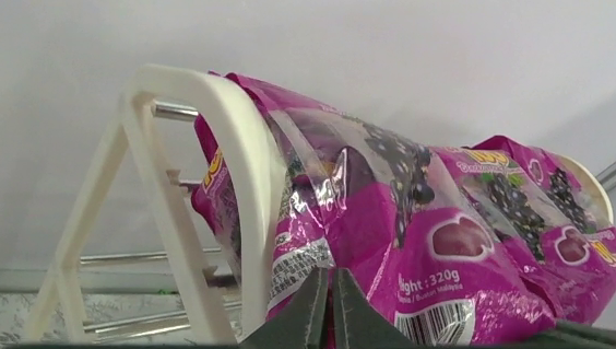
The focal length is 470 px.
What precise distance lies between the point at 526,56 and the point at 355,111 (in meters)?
0.203

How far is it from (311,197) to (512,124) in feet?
1.683

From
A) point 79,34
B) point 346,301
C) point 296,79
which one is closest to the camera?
point 346,301

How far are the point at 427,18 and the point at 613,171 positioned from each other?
58.3 centimetres

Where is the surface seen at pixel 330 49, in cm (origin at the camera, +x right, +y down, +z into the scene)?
(2.1, -10.9, 42.5)

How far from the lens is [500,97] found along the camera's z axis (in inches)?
21.88

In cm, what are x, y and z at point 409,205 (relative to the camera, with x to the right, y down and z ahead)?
(4.5, 1.4, 20.4)

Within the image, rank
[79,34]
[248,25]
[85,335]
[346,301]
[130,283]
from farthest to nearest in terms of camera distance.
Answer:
[130,283]
[248,25]
[79,34]
[85,335]
[346,301]

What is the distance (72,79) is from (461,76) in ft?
1.213

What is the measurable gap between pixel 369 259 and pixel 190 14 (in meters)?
0.265

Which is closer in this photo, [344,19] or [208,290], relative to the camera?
[208,290]

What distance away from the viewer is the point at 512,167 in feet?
1.143

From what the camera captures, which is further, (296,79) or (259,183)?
(296,79)

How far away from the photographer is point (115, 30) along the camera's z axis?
0.353 metres

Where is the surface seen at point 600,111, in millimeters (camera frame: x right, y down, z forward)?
(416, -91, 647)

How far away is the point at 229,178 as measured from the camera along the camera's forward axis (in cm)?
19.1

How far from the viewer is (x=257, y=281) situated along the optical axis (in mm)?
165

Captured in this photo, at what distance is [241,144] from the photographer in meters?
0.176

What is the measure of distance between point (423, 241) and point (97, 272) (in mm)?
465

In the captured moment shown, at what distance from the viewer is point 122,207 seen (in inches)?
19.74

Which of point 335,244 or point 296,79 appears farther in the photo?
point 296,79

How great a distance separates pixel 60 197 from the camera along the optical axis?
462mm

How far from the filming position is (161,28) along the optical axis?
0.363m
